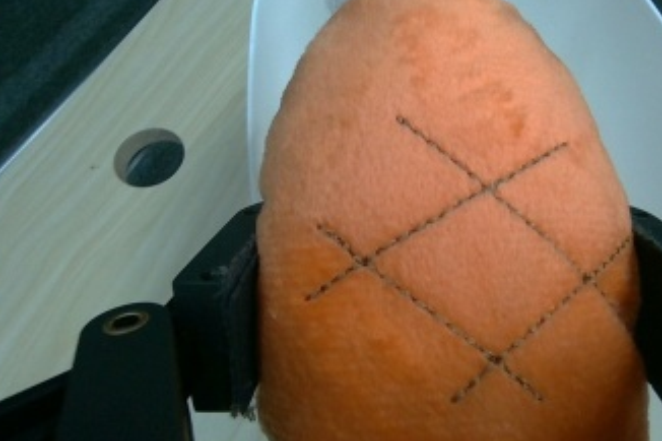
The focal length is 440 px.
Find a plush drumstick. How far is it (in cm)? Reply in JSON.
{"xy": [449, 283], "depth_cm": 6.5}
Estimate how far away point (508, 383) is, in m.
0.06
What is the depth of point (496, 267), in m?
0.07
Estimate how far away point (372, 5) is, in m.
0.08
